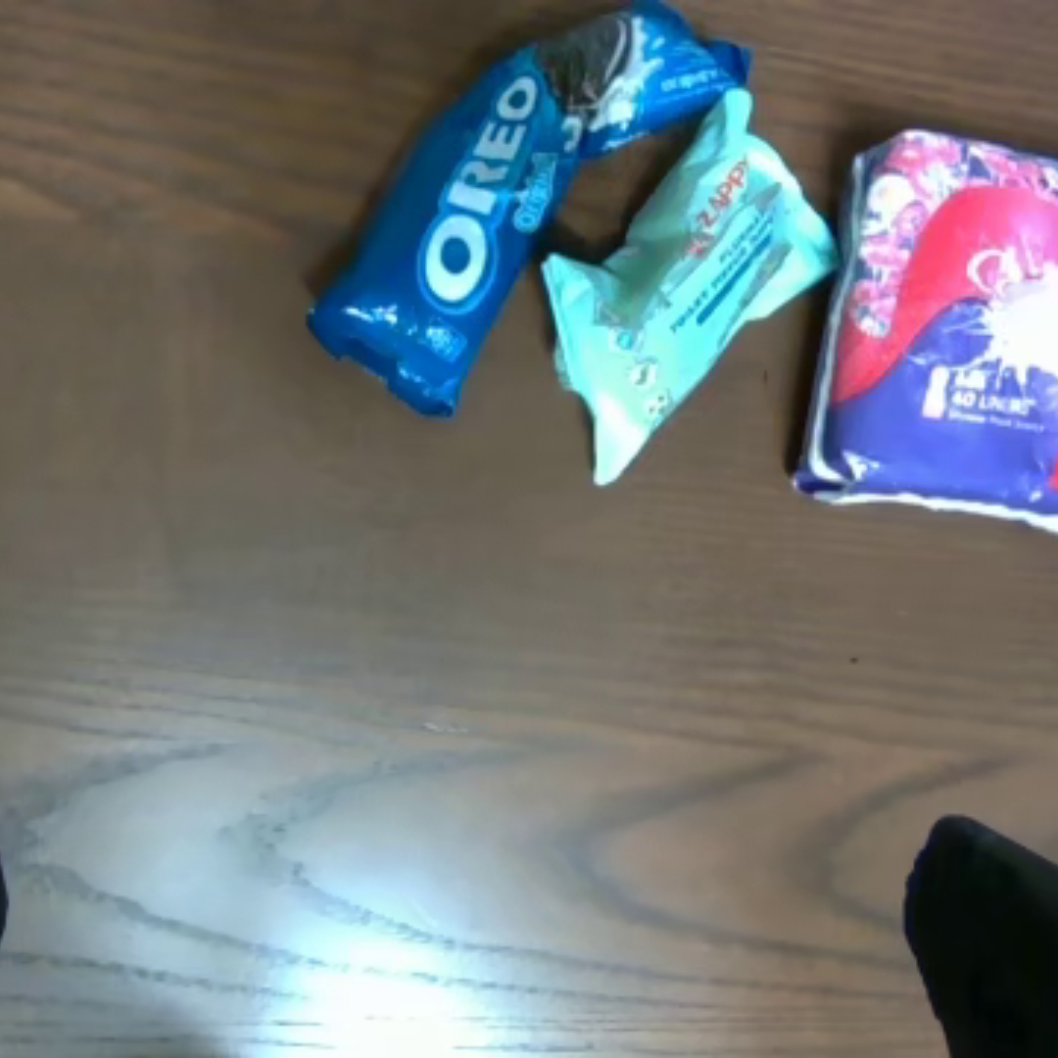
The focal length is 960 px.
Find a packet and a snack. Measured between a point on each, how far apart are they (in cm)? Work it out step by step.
Packet: pixel (1003, 409), depth ≈ 31.2 cm
Snack: pixel (727, 251), depth ≈ 31.8 cm
Difference across the image ≈ 10.4 cm
Depth difference = 31.8 − 31.2 = 0.6 cm
Total distance = √(difference across the image² + depth difference²) = √(10.4² + 0.6²) = 10.4 cm
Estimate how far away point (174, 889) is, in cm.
33.5
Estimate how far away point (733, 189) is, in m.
0.316
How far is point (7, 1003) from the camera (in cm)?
32.7
